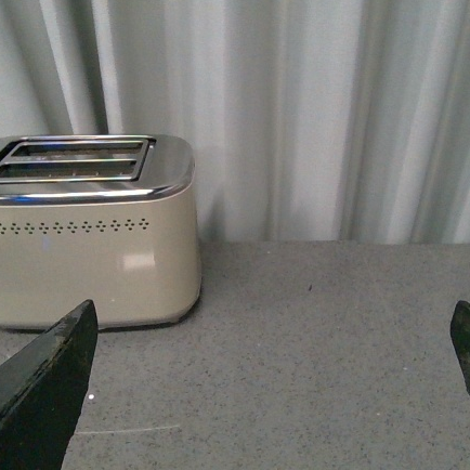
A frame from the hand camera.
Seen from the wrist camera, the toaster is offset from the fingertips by 167 mm left.
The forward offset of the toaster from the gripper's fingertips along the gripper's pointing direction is 267 mm.
